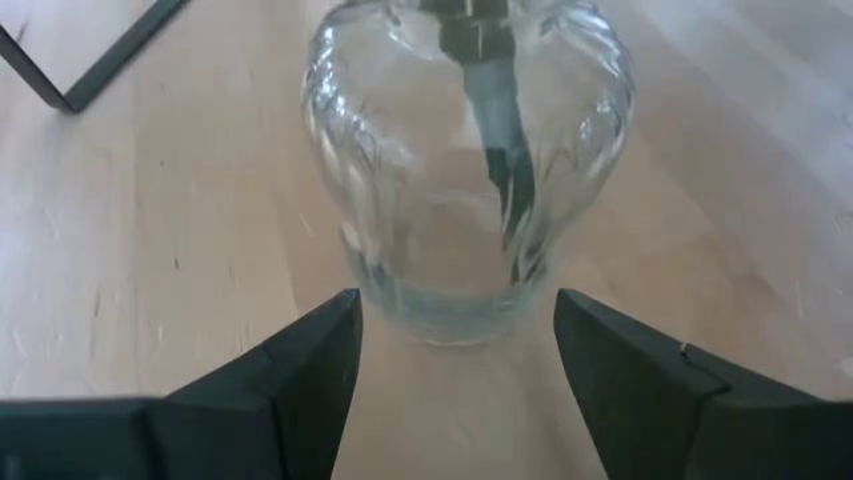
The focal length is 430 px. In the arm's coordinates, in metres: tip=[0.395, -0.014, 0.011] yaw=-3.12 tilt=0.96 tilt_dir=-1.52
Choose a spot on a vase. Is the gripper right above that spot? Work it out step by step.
Vase: pixel (469, 92)
Spot straight below the gripper: (464, 341)
Offset right in the picture ≈ 0.005 m
Offset up in the picture ≈ 0.087 m
Picture right, in the arm's axes = (cos(yaw), sin(yaw)) = (cos(-3.12), sin(-3.12)) = (-1.000, -0.022)
Picture up, in the arm's axes = (-sin(yaw), cos(yaw)) = (0.022, -1.000)
Move = offset right × picture right + offset up × picture up = 0.005 × (-1.000, -0.022) + 0.087 × (0.022, -1.000) = (-0.003, -0.087) m
Target = tip + move = (0.395, -0.014) + (-0.003, -0.087) = (0.392, -0.101) m
Distance to move = √((-0.003)² + (-0.087)²) = 0.087 m
Lined up (within 0.02 m)? 0.087 ≥ 0.02, so no
